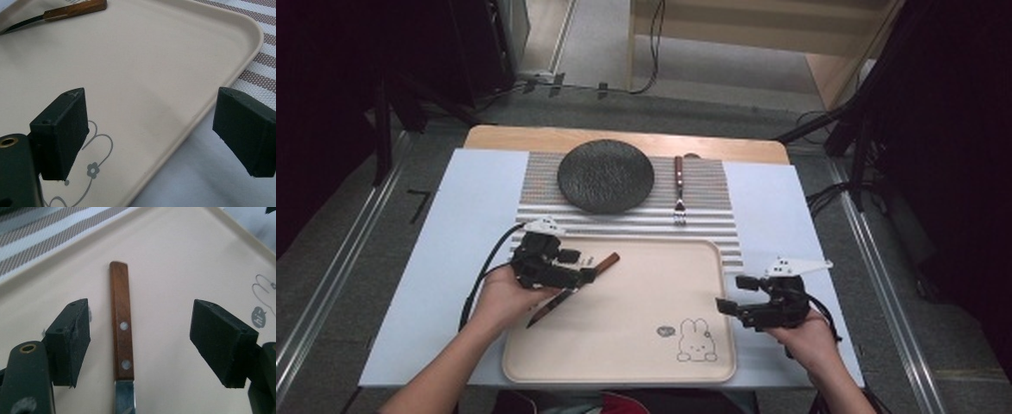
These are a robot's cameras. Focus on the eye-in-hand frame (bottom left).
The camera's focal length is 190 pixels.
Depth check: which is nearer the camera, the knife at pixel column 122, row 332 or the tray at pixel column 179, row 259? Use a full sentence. The nearer to the camera, of the knife at pixel column 122, row 332 and the tray at pixel column 179, row 259, is the knife.
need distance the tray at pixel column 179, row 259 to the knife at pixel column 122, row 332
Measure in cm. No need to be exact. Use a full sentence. Going straight from the tray at pixel column 179, row 259 to the knife at pixel column 122, row 332 covers 12 centimetres.
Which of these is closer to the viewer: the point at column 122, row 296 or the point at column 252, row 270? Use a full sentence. Comparing the point at column 122, row 296 with the point at column 252, row 270, the nearer to the camera is the point at column 122, row 296.
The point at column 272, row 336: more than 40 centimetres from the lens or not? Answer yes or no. No.
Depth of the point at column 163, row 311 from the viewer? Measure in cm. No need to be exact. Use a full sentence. The camera is separated from the point at column 163, row 311 by 17 centimetres.
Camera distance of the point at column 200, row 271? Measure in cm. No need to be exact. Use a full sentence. As far as I can tell, the point at column 200, row 271 is 22 centimetres from the camera.
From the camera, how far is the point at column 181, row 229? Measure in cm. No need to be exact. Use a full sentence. The range from the camera to the point at column 181, row 229 is 24 centimetres.
